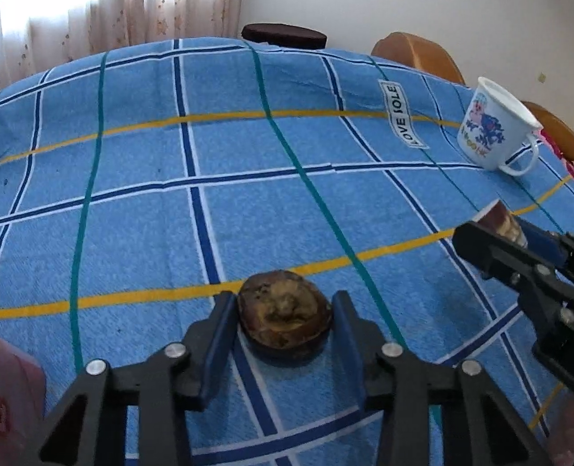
What's the distance to pixel (x=289, y=94) from the camera position?
The depth is 23.9 cm.
Report the depth value at pixel (x=480, y=42).
Estimated at 146.2 cm.
What distance separates pixel (x=176, y=272) from the camera?
13.0 cm or so.
How far is pixel (x=318, y=377) from me, looking through this camera?
It's roughly 10.9 cm from the lens.
